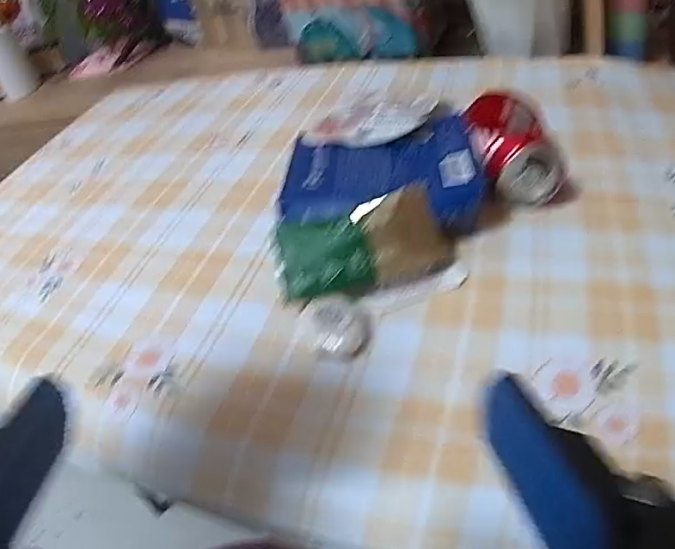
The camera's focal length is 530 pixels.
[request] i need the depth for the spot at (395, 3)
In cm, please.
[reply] 62.8
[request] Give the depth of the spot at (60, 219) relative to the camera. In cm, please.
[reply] 51.6
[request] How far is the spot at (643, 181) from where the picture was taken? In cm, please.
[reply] 39.0
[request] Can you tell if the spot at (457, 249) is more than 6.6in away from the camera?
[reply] Yes
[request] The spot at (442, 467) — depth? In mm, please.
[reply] 255
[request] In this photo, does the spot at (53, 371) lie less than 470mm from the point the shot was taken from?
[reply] Yes
